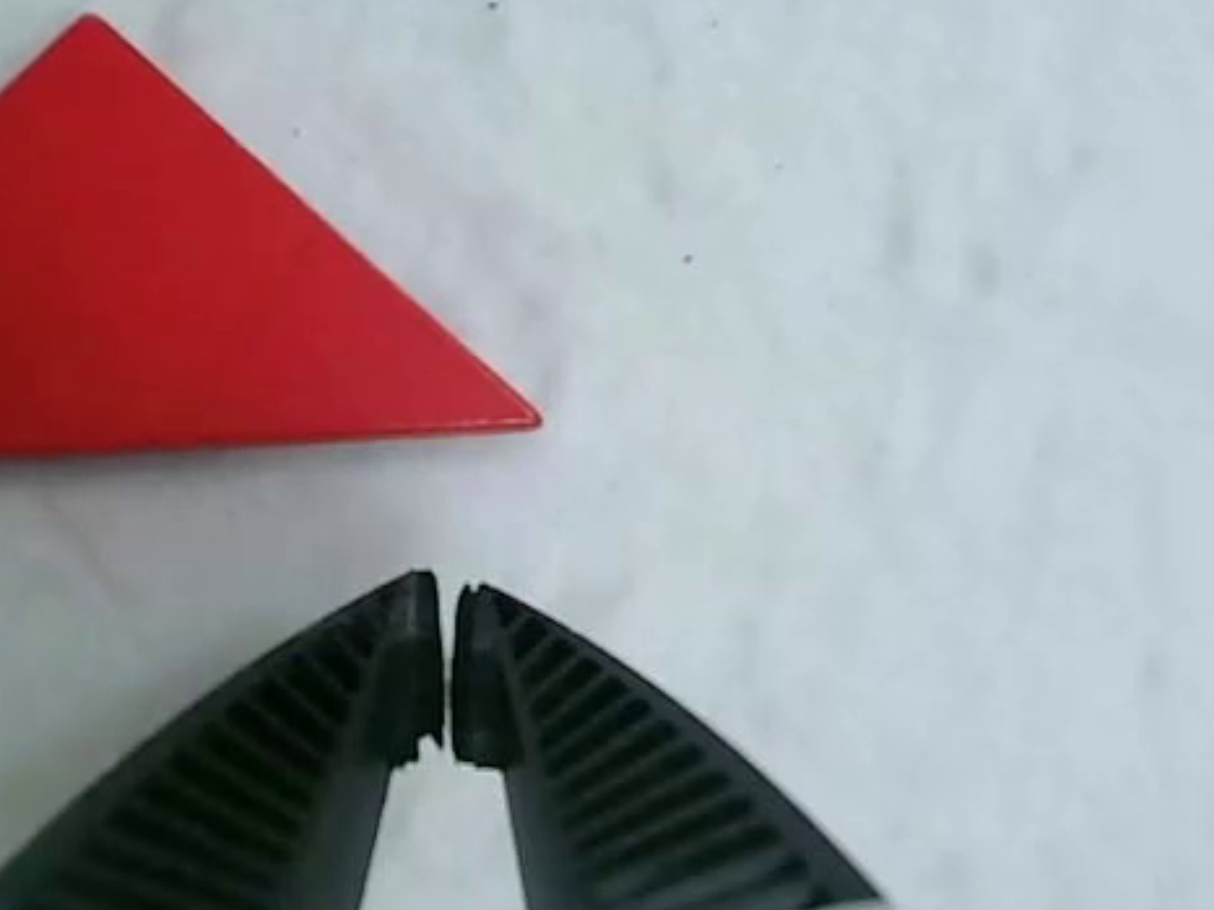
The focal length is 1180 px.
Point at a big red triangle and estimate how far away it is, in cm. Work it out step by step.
Location: (81, 284)
Endpoints: (78, 19), (101, 453)
Span in pixels = sqrt((101 - 78)^2 + (453 - 19)^2) = 435 px
True span ≈ 4.8 cm
Depth = focal length * true span / span in pixels = 1180 * 4.8 / 435 = 13.0 cm
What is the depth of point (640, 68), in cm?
14.8
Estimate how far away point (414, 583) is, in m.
0.125
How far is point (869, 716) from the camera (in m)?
0.145
